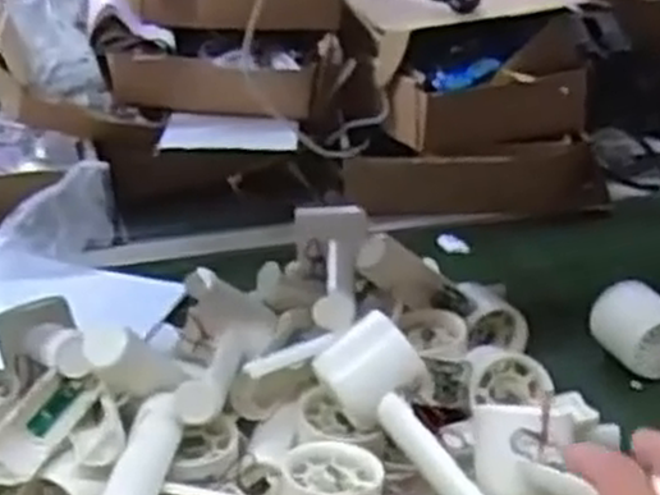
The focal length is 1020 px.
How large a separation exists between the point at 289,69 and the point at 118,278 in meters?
0.28

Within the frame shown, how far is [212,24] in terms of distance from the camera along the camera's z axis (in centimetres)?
103.3

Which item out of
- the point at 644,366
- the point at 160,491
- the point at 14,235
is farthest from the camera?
the point at 14,235

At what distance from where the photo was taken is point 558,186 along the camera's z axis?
101.2 centimetres

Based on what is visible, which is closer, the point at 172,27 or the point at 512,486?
the point at 512,486

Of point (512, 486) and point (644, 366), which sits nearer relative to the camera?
point (512, 486)

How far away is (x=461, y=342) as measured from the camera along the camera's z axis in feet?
2.39

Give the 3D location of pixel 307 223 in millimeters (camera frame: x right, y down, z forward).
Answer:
(-17, -19, 787)

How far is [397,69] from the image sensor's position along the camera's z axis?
99.9cm

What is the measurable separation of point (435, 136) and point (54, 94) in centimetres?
39.4

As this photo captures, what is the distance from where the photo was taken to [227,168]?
1042 mm

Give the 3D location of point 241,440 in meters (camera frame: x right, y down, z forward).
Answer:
(-0.056, 0.121, 0.643)

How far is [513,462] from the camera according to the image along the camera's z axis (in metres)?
0.58

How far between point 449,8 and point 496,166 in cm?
19.1

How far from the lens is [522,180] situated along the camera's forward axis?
99.4 centimetres

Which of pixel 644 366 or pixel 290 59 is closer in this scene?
pixel 644 366

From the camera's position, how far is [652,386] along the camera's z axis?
2.474 feet

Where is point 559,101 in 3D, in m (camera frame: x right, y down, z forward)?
(0.233, -0.148, 1.033)

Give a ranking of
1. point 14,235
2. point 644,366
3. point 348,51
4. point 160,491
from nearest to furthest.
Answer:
point 160,491 < point 644,366 < point 14,235 < point 348,51

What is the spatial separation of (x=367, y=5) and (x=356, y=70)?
7.5 cm

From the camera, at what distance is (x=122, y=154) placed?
105.4 centimetres

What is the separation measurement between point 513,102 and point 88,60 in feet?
1.44

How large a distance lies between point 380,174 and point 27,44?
0.41 m
